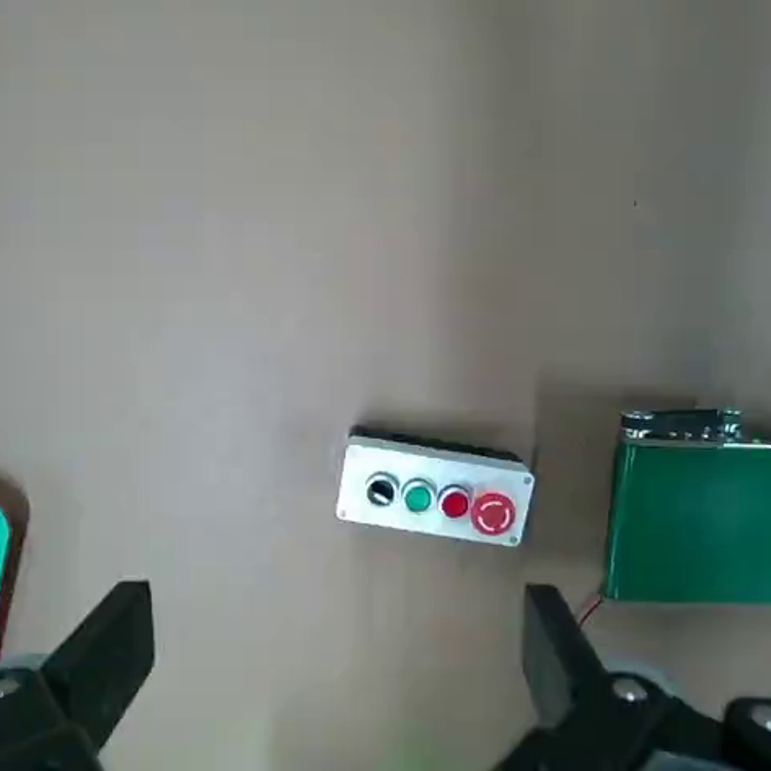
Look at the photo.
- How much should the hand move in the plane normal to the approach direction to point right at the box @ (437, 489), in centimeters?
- Right by 5.6cm / down by 9.0cm
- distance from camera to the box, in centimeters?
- 56.2cm
